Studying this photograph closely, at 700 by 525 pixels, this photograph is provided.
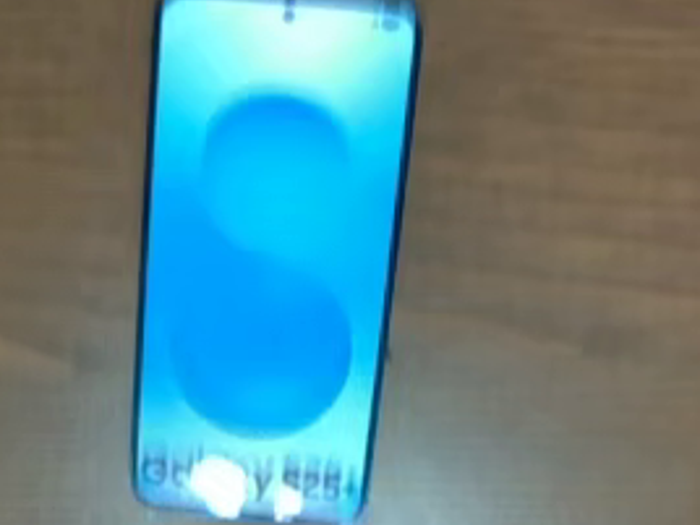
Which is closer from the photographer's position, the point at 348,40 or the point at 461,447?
the point at 348,40

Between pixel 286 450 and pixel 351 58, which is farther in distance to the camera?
pixel 286 450

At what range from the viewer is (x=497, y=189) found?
0.261 metres

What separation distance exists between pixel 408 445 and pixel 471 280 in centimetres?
5.6

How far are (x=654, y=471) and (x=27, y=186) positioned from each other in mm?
217

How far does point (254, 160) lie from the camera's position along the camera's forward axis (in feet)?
0.800

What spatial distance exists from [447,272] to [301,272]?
0.150 ft

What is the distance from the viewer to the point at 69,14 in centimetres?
24.1

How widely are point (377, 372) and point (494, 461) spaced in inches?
2.03

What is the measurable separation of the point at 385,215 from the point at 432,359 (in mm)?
50

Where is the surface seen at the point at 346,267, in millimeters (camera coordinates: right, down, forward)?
(-2, 2, 252)

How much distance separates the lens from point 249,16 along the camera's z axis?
237mm

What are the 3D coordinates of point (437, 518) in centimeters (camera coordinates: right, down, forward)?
(2.8, 8.4, 27.8)

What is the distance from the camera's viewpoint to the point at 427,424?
10.72 inches

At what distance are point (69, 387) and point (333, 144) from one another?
0.112m

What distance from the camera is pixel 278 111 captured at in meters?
0.242

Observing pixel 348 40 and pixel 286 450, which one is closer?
pixel 348 40

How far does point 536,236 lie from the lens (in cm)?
26.4

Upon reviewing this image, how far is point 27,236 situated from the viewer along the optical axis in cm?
25.1

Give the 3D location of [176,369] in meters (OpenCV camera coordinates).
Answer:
(-0.053, 0.033, 0.254)

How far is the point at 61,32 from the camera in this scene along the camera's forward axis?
24.1 centimetres
